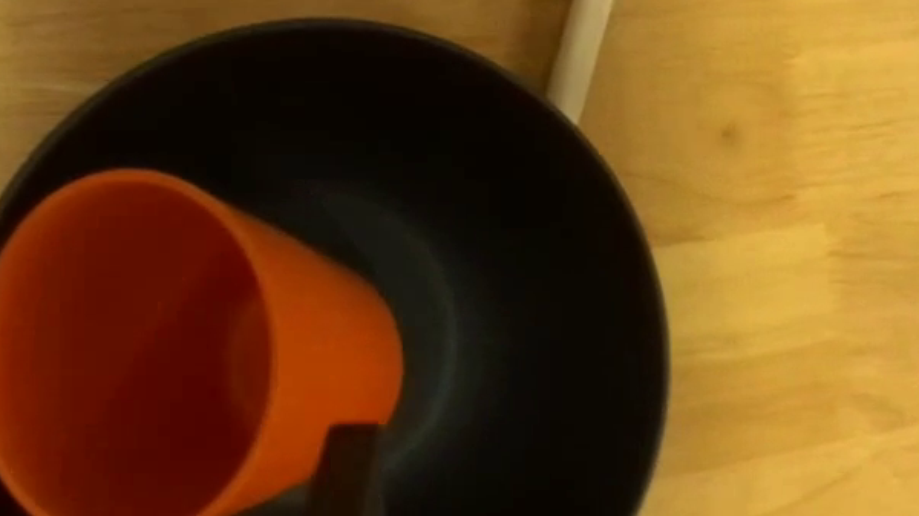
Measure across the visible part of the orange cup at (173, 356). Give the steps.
True size: about 7.6 cm
Endpoints: (81, 179), (252, 506)
Apparent size = sqrt((252 - 81)^2 + (506 - 179)^2) = 369 px
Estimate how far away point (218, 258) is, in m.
0.308
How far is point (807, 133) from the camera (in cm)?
36.9
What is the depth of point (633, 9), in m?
0.342
